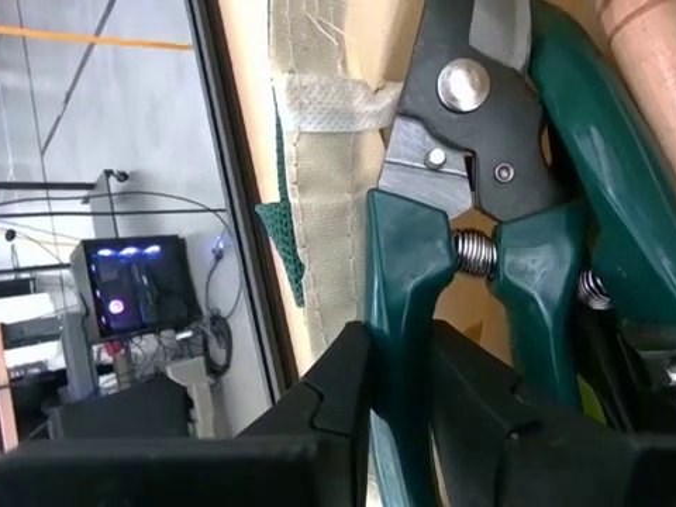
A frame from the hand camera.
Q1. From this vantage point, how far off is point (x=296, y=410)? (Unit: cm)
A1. about 6.5 centimetres

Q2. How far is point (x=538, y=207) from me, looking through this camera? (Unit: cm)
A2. about 10.0 centimetres

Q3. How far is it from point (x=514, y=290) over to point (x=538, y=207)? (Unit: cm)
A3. about 1.9 centimetres

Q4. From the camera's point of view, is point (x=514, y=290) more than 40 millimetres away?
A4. yes

